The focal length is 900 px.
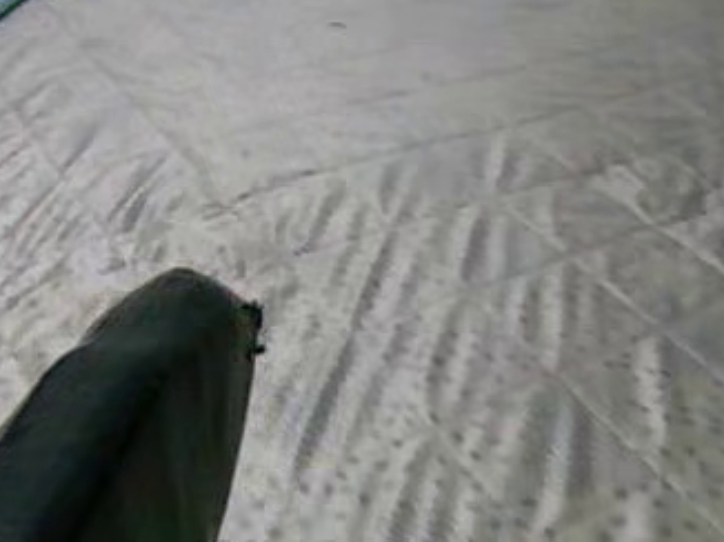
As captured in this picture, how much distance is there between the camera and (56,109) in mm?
854

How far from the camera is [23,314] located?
64.3 cm

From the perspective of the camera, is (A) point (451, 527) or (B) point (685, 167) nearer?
(A) point (451, 527)

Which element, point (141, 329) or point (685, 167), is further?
point (685, 167)

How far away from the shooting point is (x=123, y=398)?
0.240 feet

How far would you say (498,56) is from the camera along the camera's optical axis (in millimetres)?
959

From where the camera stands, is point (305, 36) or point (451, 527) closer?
point (451, 527)

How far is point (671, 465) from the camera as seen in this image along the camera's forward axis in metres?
0.535

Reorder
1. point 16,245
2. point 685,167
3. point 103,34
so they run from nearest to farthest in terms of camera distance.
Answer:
point 16,245 < point 685,167 < point 103,34

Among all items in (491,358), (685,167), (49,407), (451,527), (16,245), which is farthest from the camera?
(685,167)

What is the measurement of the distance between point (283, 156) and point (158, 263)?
6.53 inches

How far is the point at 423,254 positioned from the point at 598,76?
363 mm

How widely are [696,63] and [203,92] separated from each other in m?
0.519

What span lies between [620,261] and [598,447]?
0.194m

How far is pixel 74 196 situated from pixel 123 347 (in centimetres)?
70.4

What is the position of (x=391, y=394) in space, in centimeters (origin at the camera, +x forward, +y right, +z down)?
(58.1, 2.0, 7.9)

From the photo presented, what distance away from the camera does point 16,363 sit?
0.607 metres

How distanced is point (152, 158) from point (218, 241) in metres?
0.132

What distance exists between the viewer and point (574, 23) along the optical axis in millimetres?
1032

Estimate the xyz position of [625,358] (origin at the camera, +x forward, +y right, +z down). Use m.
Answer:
(0.607, 0.180, 0.061)

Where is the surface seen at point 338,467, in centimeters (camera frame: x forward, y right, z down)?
(53.7, -1.3, 11.5)

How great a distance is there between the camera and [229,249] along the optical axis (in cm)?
69.6

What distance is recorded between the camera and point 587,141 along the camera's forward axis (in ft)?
2.716
